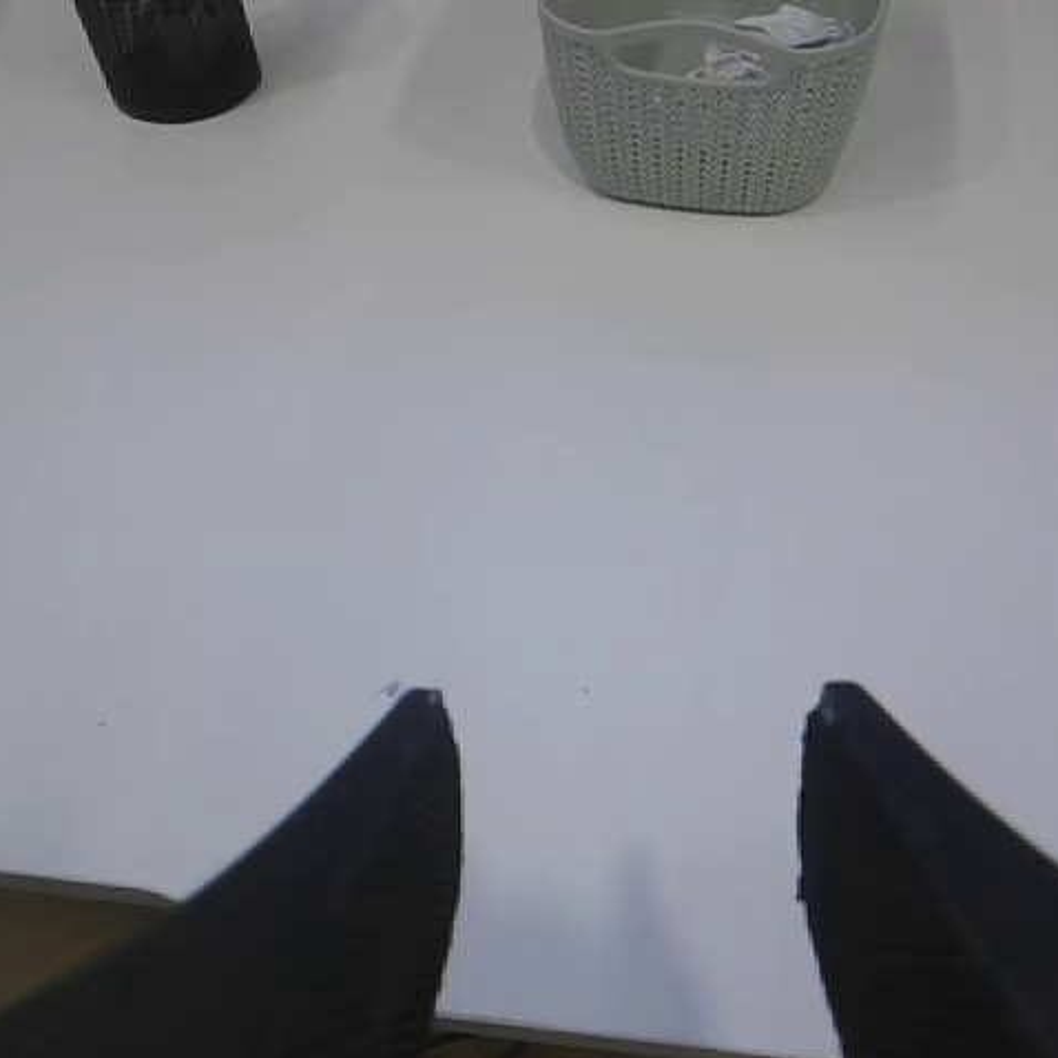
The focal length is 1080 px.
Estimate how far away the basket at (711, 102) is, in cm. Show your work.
True span ≈ 13.7 cm
Opposite edges: (556, 108), (859, 108)
Span in the image = 859 − 556 = 303 px
Distance from the camera = focal length × true span ÷ span in the image = 1080 × 13.7 ÷ 303 = 48.8 cm
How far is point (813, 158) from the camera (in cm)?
50.3
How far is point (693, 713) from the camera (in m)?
0.369
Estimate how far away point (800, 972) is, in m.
0.319
